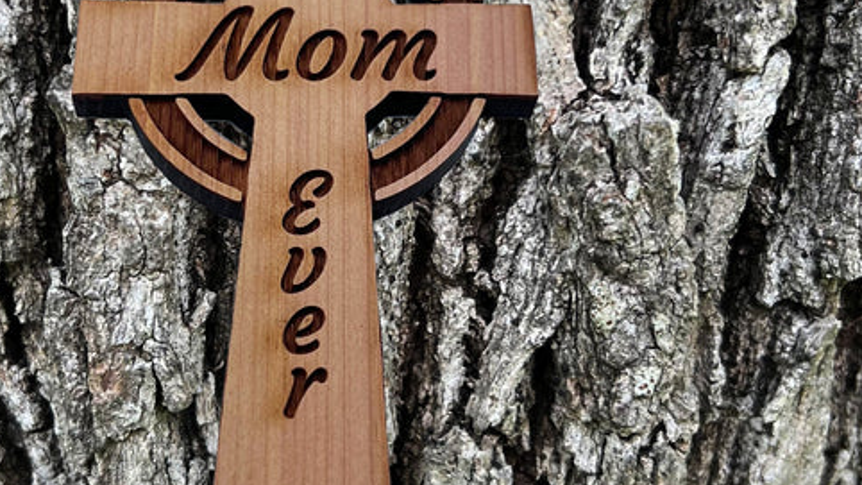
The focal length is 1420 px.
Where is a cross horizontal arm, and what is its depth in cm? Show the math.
Position in the image: (301, 51)
Edges: (79, 51), (533, 51)
Apparent span = 533 - 79 = 454 px
Real span ≈ 6.4 cm
Distance = focal length × real span / apparent span = 1420 × 6.4 / 454 = 20.0 cm
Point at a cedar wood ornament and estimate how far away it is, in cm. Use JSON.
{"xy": [303, 153], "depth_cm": 19.7}
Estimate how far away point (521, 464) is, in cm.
23.3
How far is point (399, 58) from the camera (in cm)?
20.0
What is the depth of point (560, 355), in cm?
22.7
